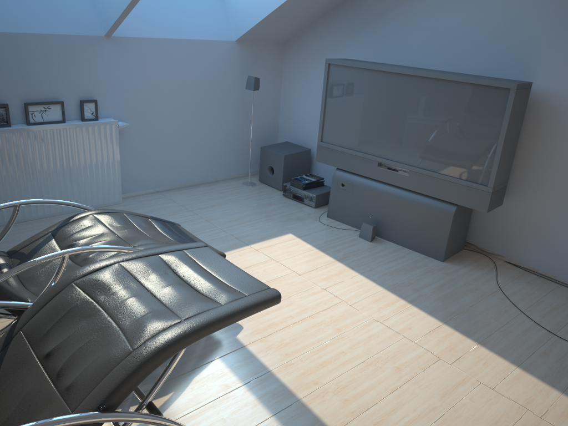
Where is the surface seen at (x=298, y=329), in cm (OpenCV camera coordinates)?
(9, 71, 298)

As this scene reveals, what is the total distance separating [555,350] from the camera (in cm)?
296

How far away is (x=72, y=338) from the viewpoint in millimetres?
1817

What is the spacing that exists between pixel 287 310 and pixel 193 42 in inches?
116

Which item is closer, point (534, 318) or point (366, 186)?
point (534, 318)

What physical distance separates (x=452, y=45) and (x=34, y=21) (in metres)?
3.38

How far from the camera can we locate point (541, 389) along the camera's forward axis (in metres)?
2.62

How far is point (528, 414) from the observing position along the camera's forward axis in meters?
2.44

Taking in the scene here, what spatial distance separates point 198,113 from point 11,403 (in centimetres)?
376

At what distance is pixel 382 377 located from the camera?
262 centimetres

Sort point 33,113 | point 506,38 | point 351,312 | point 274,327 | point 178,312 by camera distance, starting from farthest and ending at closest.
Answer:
point 33,113 → point 506,38 → point 351,312 → point 274,327 → point 178,312

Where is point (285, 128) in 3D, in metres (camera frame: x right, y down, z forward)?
(0.02, -0.99, 5.81)

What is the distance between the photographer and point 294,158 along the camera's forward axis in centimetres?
533

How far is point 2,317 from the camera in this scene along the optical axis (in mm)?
2244

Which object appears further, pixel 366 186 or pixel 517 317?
pixel 366 186

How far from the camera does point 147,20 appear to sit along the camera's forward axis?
4.52 meters

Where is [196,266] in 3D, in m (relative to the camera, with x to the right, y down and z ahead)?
(-0.39, 0.24, 2.19)

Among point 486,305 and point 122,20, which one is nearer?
point 486,305

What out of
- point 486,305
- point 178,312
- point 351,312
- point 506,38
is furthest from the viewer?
point 506,38

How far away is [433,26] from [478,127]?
3.66ft

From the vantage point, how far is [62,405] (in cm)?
161

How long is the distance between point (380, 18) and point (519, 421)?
3.55m

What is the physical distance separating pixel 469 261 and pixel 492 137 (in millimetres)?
1064
